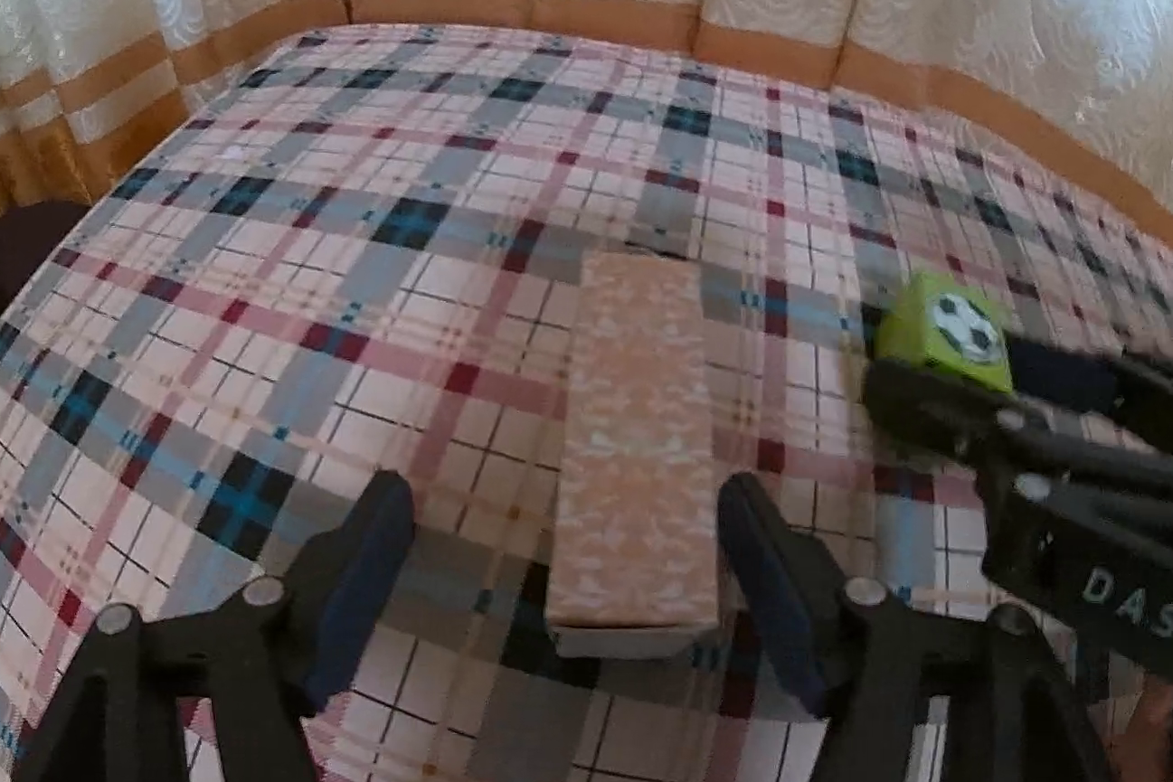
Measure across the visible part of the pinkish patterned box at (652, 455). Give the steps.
Actual span ≈ 2.8 cm
Edge pixels: (563, 455), (712, 455)
Span in the image = 712 - 563 = 149 px
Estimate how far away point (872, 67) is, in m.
0.252
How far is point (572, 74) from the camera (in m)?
0.262
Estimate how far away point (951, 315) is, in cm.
12.3
